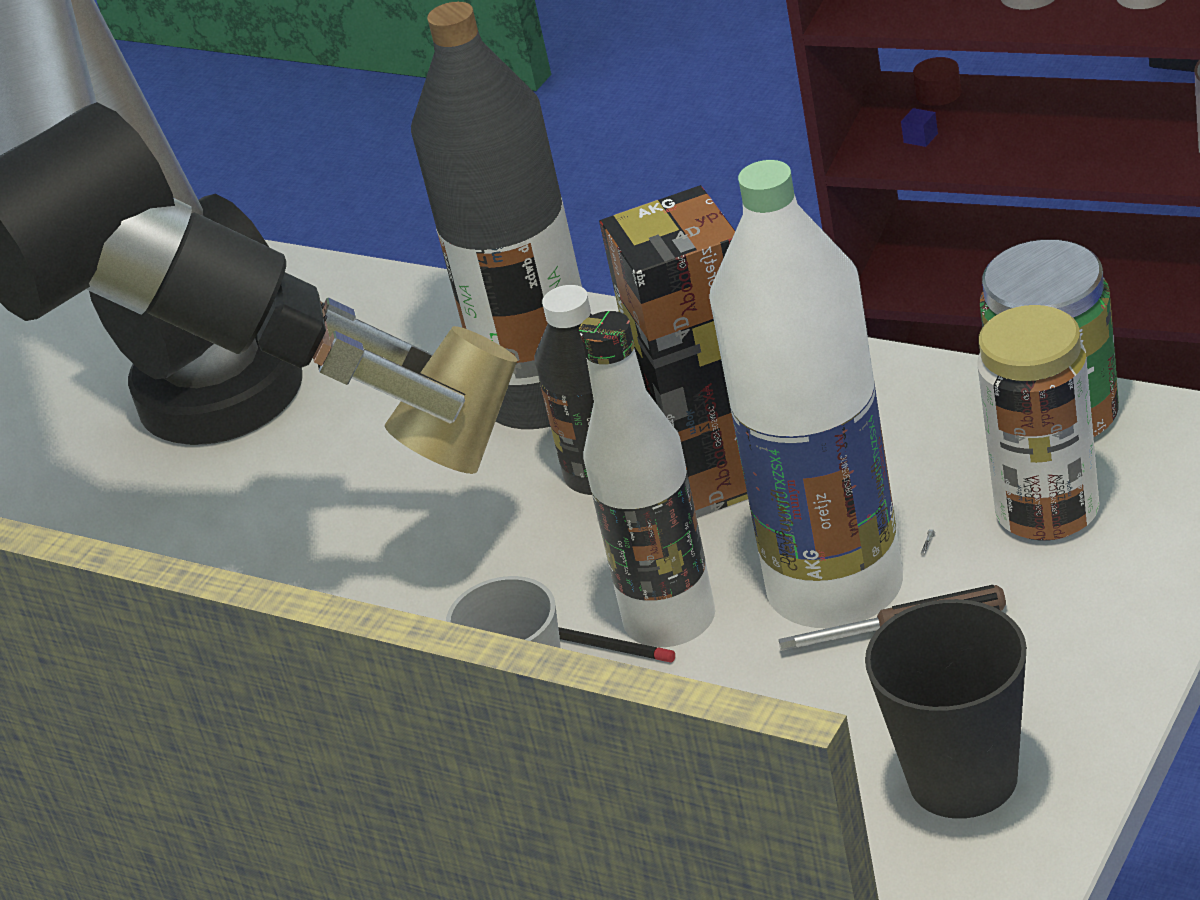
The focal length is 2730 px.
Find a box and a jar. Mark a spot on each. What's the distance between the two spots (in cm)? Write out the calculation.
Box: at (680, 330), depth: about 172.5 cm
Jar: at (1038, 422), depth: about 166.8 cm
Difference across the image: about 22.5 cm
Depth difference = 172.5 - 166.8 = 5.7 cm
Straight-line distance = sqrt(difference across the image^2 + depth difference^2) = sqrt(22.5^2 + 5.7^2) = 23.2 cm
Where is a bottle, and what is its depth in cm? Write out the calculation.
Position in the image: (642, 495)
Opposite edges: (591, 489), (685, 467)
Span in the image = sqrt((685 - 591)^2 + (489 - 467)^2) = 97 px
Actual span: about 5.8 cm
Distance = focal length * actual span / span in the image = 2730 * 5.8 / 97 = 163.2 cm
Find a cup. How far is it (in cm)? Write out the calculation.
Position in the image: (946, 671)
Opposite edges: (934, 813), (949, 599)
Span in the image = sqrt((949 - 934)^2 + (813 - 599)^2) = 215 px
Actual span: about 12.3 cm
Distance = focal length * actual span / span in the image = 2730 * 12.3 / 215 = 156.2 cm
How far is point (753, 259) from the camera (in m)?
1.563
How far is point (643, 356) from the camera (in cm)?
175.8
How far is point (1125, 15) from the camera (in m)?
2.759
